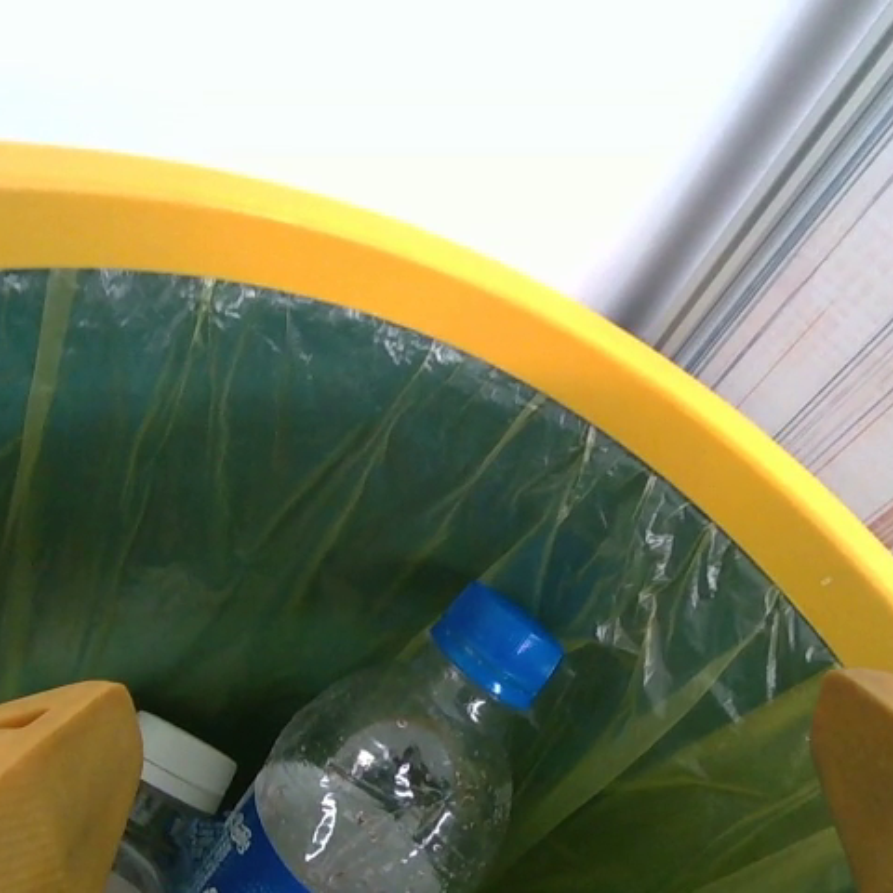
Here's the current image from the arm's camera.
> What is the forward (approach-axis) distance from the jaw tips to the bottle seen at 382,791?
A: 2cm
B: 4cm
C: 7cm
B
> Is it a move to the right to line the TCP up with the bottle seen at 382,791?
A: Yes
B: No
B
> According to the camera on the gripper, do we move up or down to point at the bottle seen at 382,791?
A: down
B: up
A
